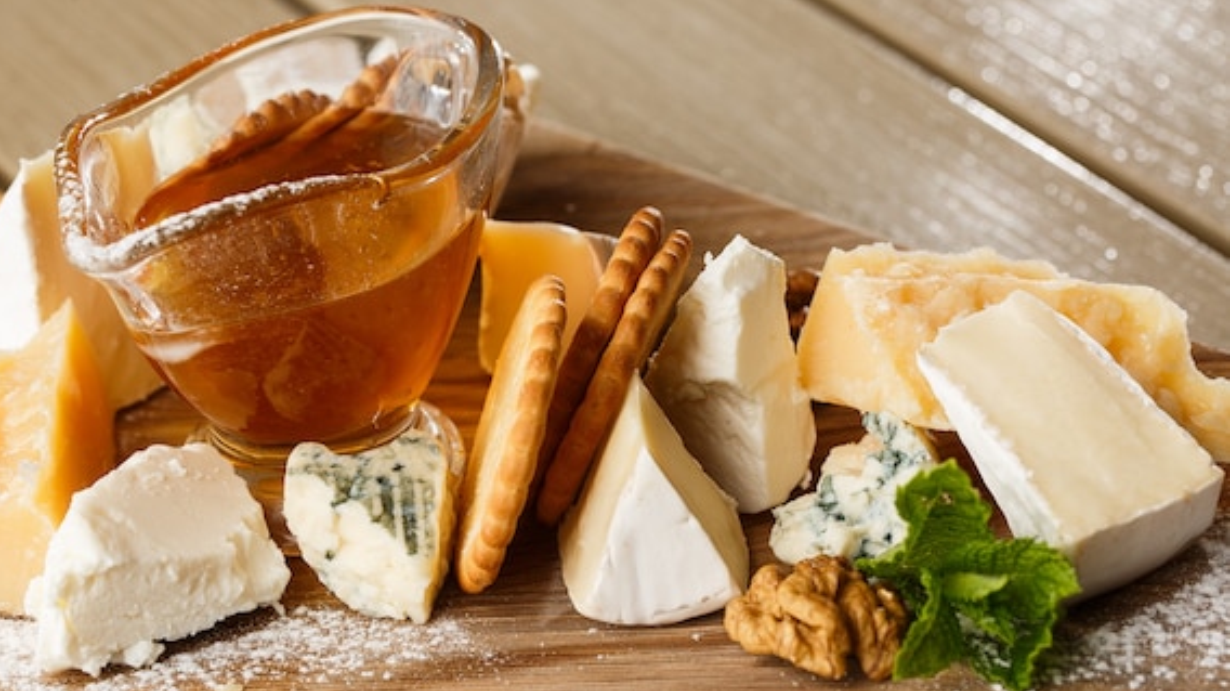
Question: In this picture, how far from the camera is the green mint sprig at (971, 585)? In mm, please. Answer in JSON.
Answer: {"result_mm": 517}

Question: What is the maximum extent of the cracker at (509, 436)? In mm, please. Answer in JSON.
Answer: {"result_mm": 61}

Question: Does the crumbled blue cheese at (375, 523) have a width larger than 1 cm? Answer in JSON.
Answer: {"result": true}

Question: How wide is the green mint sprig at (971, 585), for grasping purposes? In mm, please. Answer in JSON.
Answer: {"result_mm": 43}

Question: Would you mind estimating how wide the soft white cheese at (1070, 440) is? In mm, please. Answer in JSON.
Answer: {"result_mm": 34}

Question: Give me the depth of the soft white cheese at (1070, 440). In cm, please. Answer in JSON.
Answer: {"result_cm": 52.9}

